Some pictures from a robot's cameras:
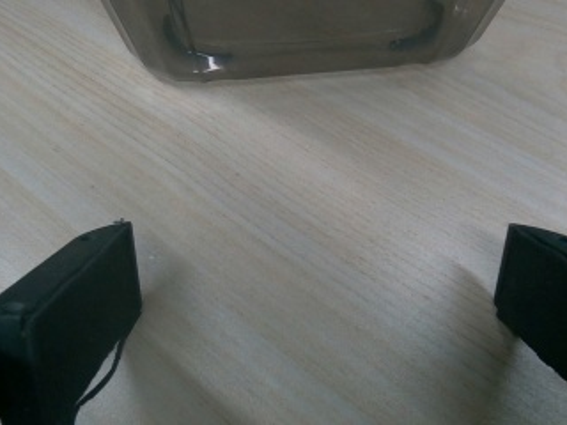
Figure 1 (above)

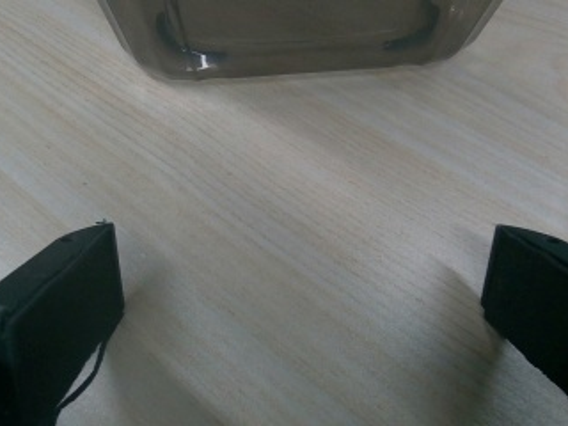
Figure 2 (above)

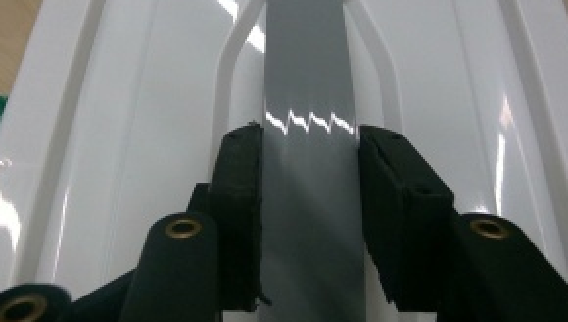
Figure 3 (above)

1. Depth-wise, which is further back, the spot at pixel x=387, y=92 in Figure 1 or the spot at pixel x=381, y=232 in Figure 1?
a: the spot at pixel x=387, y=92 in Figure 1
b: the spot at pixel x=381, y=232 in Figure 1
a
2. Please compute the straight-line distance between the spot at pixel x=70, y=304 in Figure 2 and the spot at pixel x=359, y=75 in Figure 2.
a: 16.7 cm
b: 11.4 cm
b
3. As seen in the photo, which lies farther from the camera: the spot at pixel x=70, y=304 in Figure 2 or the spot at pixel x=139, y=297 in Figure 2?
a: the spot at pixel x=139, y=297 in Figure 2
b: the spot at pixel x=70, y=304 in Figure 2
a
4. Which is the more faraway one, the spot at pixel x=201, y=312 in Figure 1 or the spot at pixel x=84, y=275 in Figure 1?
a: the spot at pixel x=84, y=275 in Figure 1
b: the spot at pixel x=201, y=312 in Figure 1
b
